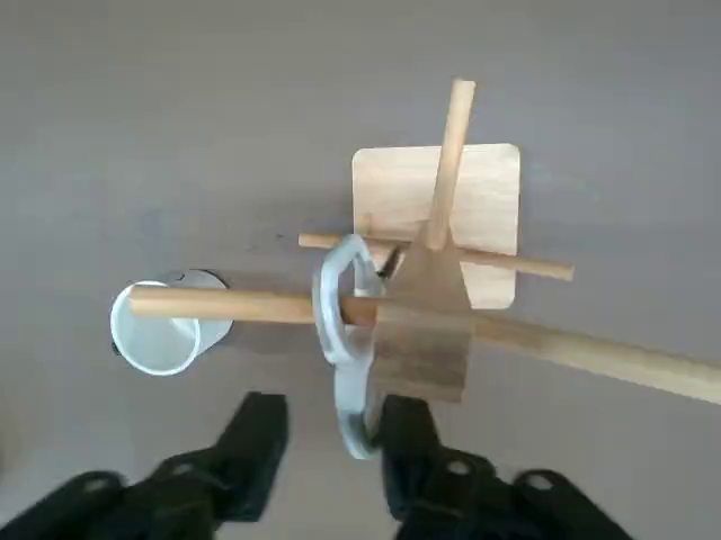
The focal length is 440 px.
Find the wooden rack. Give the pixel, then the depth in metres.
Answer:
(435,224), 0.211 metres

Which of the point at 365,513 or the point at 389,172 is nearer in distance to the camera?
the point at 389,172

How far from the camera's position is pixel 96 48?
1.529 ft

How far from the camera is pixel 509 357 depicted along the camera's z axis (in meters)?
0.449

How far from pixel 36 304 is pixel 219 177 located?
29.8 centimetres

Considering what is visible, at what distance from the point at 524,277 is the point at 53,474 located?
65.5cm

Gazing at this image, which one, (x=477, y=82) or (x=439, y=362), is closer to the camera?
(x=439, y=362)

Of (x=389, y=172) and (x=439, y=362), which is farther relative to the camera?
(x=389, y=172)

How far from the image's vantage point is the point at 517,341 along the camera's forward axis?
128 millimetres

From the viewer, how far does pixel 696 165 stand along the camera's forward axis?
0.389 m

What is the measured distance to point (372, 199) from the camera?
1.425 feet

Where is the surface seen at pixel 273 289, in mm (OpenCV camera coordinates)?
(-100, 17, 481)

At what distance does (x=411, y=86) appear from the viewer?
0.419 m

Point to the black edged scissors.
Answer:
(346,338)

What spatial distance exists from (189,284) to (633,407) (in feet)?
1.526

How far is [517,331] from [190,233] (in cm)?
43.4

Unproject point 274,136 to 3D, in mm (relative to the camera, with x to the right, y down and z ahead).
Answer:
(-93, -143, 450)

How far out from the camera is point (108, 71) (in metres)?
0.468

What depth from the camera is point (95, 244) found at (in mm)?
509
